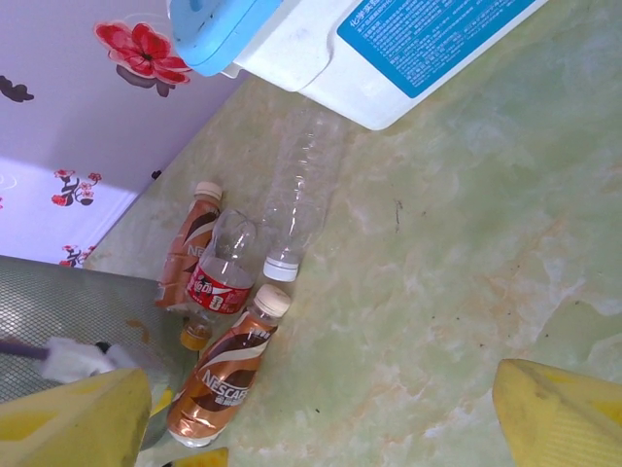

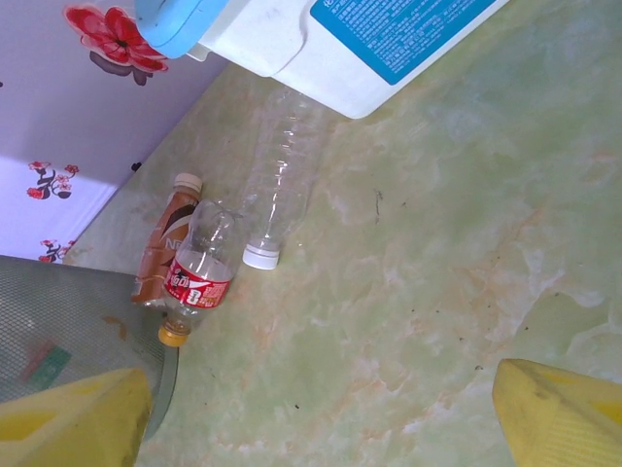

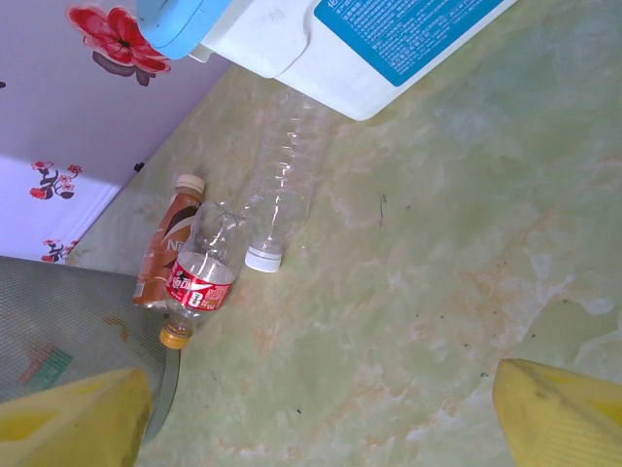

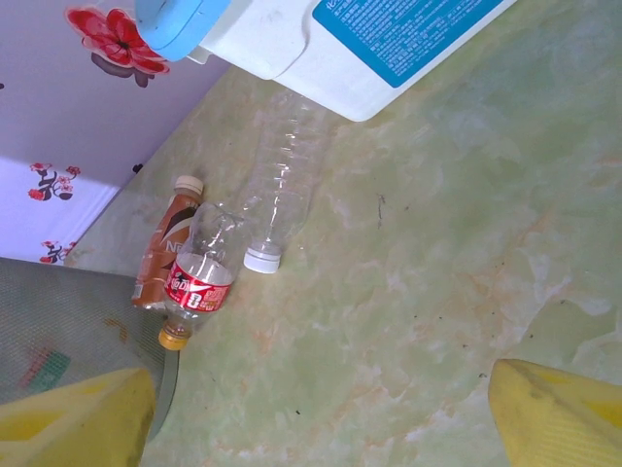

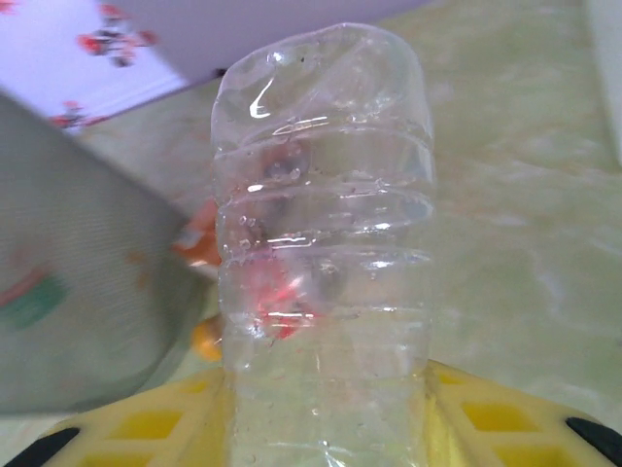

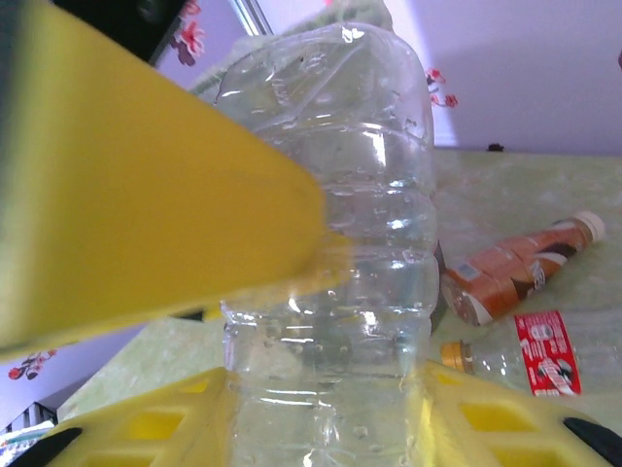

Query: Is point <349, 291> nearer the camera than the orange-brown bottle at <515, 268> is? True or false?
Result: true
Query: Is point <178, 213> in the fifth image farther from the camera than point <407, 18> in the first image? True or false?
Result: true
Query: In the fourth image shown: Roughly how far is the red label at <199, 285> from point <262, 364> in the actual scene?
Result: 3.7 inches
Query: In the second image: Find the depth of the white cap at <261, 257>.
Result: 13.4 inches
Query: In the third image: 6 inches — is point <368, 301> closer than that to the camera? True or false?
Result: false
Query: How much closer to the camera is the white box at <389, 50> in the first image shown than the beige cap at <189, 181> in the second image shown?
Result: 8.3 inches
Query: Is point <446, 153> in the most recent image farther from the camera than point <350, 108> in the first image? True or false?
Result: true
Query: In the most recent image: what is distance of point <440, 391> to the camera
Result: 2.9 inches
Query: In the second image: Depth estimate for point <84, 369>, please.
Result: 14.7 inches
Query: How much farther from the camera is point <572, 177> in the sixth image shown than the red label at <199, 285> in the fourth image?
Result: 3.7 inches
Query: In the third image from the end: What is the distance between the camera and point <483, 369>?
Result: 8.8 inches
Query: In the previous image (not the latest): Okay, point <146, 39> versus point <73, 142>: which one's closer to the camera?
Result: point <73, 142>
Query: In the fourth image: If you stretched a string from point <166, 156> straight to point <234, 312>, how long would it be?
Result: 11.9 inches
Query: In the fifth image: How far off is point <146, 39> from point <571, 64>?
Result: 18.6 inches
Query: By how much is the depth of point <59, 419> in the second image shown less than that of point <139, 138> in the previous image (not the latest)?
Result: 18.8 inches
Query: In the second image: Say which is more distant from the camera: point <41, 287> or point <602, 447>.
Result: point <41, 287>
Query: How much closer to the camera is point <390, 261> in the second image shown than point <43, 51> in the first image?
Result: 6.5 inches
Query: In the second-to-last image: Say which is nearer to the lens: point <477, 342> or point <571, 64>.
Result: point <477, 342>
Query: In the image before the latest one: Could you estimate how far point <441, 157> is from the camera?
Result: 11.2 inches
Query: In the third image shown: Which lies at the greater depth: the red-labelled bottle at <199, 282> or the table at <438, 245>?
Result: the red-labelled bottle
